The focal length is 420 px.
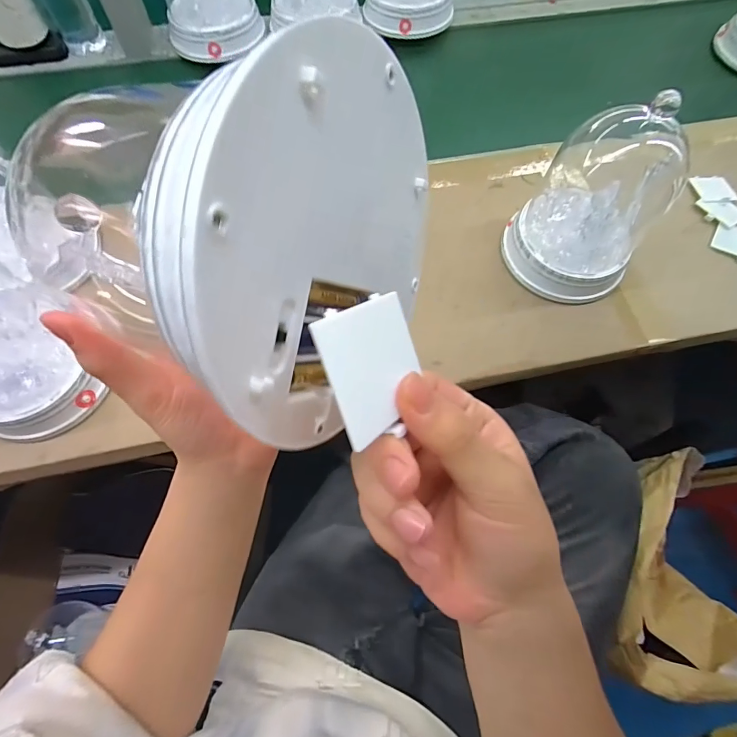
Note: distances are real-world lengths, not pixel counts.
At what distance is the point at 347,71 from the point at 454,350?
37.2 centimetres

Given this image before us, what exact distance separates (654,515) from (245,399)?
0.638 meters

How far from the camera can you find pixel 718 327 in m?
0.514

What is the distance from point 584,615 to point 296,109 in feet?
1.594

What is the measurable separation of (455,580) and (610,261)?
449 mm

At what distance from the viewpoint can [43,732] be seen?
0.220m

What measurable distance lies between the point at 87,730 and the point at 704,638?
0.788m

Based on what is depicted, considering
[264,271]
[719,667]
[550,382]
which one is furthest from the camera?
[550,382]

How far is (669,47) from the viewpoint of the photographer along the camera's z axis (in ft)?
2.584

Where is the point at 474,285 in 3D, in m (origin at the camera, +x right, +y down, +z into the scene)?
(0.137, -0.108, 0.540)

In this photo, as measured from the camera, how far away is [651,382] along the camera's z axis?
3.875 feet

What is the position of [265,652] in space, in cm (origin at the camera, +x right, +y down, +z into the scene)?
(-10.1, 27.7, 40.8)

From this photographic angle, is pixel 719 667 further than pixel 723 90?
No

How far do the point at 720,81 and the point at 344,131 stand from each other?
99.5cm

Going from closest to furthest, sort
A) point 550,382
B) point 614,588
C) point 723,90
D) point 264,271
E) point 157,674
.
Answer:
point 264,271 < point 157,674 < point 614,588 < point 723,90 < point 550,382

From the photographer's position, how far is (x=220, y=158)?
105 mm

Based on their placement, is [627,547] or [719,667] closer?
[627,547]

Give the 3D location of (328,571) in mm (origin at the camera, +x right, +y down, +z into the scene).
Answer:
(-48, 243, 501)

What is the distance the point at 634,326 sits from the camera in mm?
523

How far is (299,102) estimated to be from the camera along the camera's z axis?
0.124 m

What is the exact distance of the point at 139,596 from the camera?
10.83 inches

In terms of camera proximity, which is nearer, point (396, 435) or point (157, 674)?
point (396, 435)

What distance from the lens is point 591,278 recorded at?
496 millimetres
